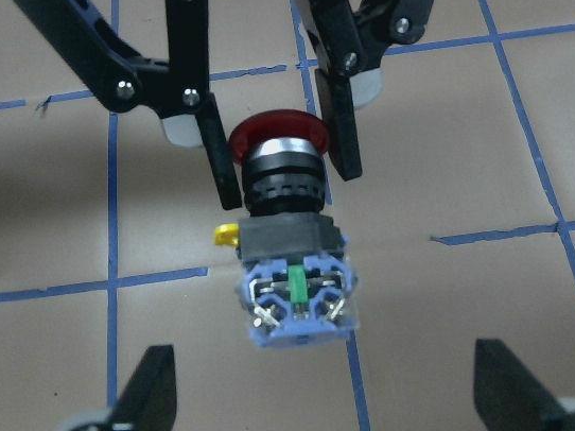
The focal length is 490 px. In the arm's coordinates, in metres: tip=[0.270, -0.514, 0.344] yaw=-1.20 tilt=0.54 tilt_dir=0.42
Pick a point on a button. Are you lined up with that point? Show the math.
Button: at (289, 244)
Where the gripper would land: (322, 354)
Error right in the picture: about -0.009 m
Error up in the picture: about 0.027 m
Picture right, in the arm's axes = (cos(yaw), sin(yaw)) = (cos(-1.20), sin(-1.20)) = (0.362, -0.932)
Picture up, in the arm's axes = (-sin(yaw), cos(yaw)) = (0.932, 0.362)
Move = error right * picture right + error up * picture up = -0.009 * (0.362, -0.932) + 0.027 * (0.932, 0.362) = (0.022, 0.018) m
New position = tip + move = (0.270, -0.514) + (0.022, 0.018) = (0.292, -0.496) m
Length of the move = sqrt(0.022^2 + 0.018^2) = 0.028 m
Lined up (within 0.02 m)? 0.028 >= 0.02, so no
